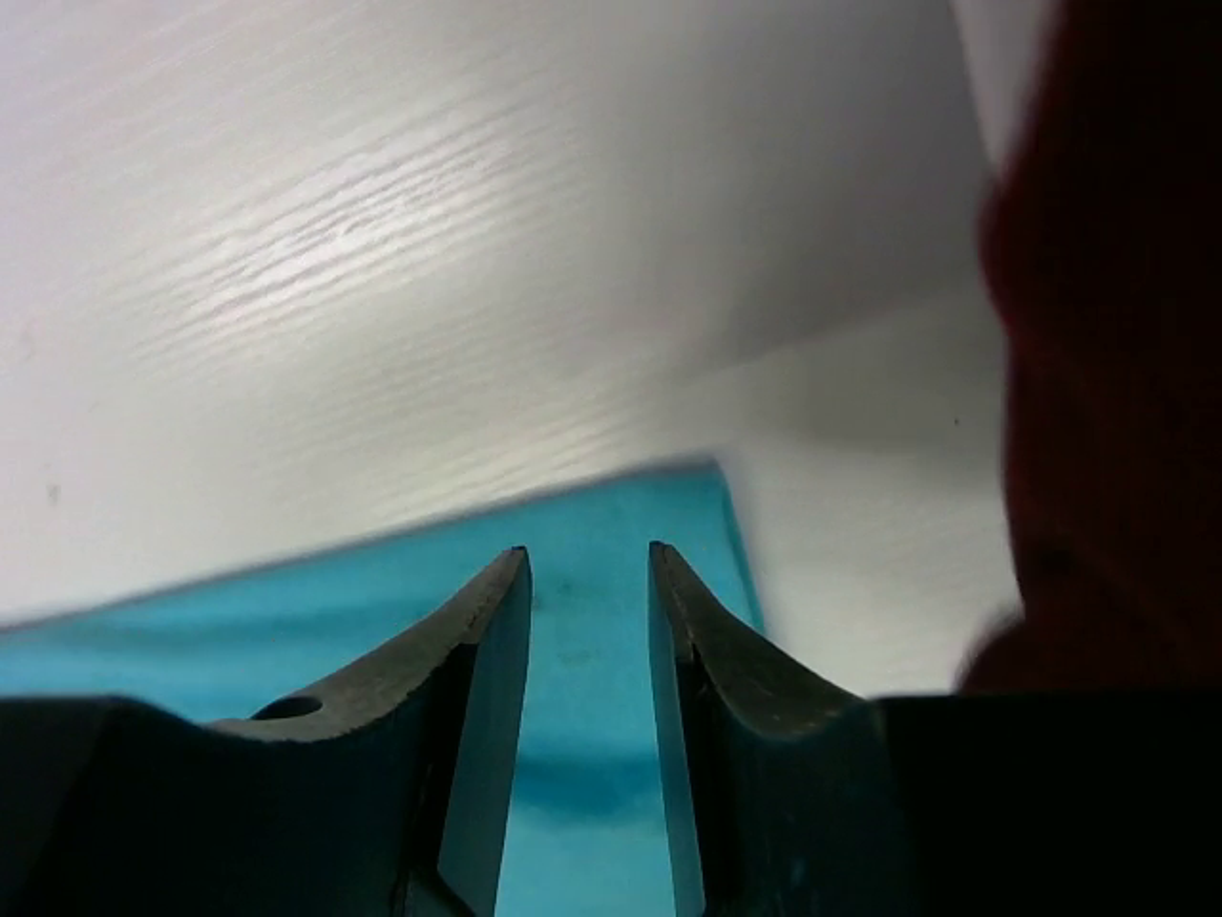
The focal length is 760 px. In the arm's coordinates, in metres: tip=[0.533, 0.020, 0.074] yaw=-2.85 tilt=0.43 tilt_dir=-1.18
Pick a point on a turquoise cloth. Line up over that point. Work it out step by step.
Turquoise cloth: at (210, 650)
Where the gripper would land: (602, 458)
Error right in the image: about -0.121 m
Error up in the image: about -0.066 m
Image right, in the arm's axes = (cos(yaw), sin(yaw)) = (cos(-2.85), sin(-2.85)) = (-0.958, -0.287)
Image up, in the arm's axes = (-sin(yaw), cos(yaw)) = (0.287, -0.958)
Move = error right * image right + error up * image up = -0.121 * (-0.958, -0.287) + (-0.066) * (0.287, -0.958) = (0.097, 0.098) m
New position = tip + move = (0.533, 0.020) + (0.097, 0.098) = (0.630, 0.118) m
Distance to move = sqrt(0.097^2 + 0.098^2) = 0.138 m
Lined up before the move (within 0.02 m)? 0.138 >= 0.02, so no
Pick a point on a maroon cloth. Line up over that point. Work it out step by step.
Maroon cloth: at (1100, 237)
Where the gripper would land: (602, 458)
Error right in the image: about 0.104 m
Error up in the image: about 0.057 m
Image right, in the arm's axes = (cos(yaw), sin(yaw)) = (cos(-2.85), sin(-2.85)) = (-0.958, -0.287)
Image up, in the arm's axes = (-sin(yaw), cos(yaw)) = (0.287, -0.958)
Move = error right * image right + error up * image up = 0.104 * (-0.958, -0.287) + 0.057 * (0.287, -0.958) = (-0.083, -0.084) m
New position = tip + move = (0.533, 0.020) + (-0.083, -0.084) = (0.450, -0.064) m
Distance to move = sqrt((-0.083)^2 + (-0.084)^2) = 0.118 m
Lined up before the move (within 0.02 m)? 0.118 >= 0.02, so no
